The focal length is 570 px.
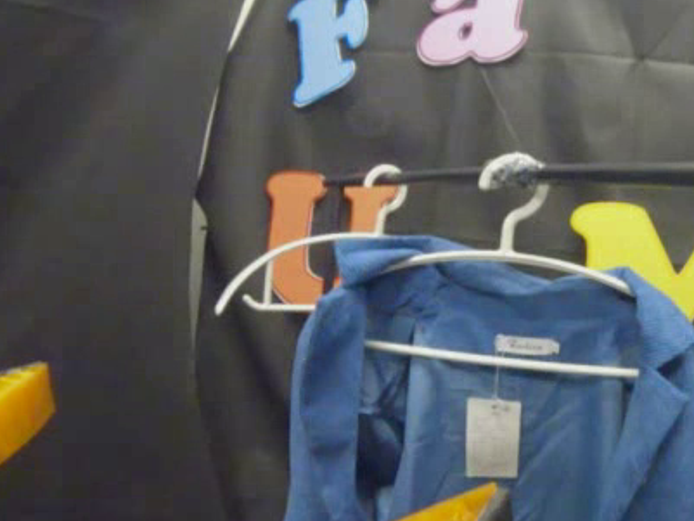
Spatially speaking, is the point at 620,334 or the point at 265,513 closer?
the point at 620,334

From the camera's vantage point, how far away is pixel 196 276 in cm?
115.6

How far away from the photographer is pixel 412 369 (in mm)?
495

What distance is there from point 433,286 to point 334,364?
0.123 meters

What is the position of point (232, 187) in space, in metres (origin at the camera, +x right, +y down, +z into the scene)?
(-0.242, -0.156, 1.108)

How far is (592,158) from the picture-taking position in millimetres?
801

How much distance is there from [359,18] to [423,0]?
5.16 inches

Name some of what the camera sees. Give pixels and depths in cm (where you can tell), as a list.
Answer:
- blue shirt [559, 488]: 44.3 cm
- white hanger [511, 257]

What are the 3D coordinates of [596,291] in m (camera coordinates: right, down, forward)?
(0.204, 0.030, 0.422)

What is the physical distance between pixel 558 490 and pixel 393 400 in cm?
17.9

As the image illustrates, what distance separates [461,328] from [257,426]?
0.698 metres

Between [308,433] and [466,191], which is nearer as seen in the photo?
[308,433]

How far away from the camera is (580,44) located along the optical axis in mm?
830

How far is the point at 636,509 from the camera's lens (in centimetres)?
33.9

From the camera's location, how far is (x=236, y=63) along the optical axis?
1159mm

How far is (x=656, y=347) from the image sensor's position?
34.7 centimetres

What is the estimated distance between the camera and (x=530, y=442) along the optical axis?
0.463 meters

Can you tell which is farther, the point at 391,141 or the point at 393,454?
the point at 391,141
